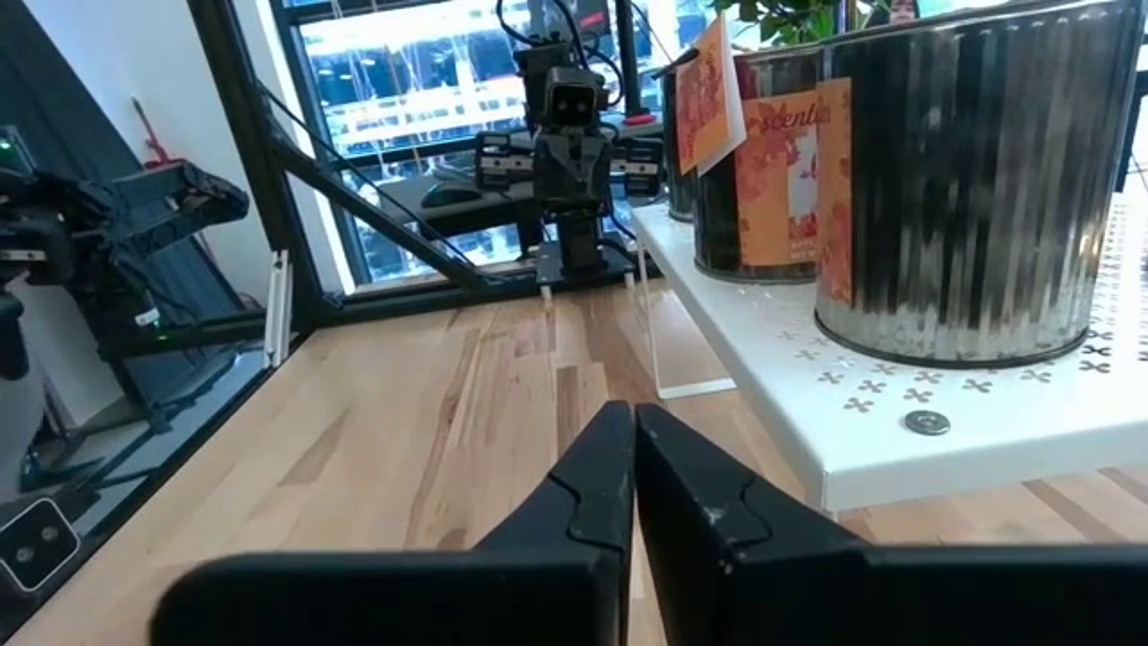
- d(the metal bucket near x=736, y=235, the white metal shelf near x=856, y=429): 4.7 in
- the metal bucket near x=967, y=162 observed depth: 5.7 in
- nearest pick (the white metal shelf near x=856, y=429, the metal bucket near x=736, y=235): The white metal shelf
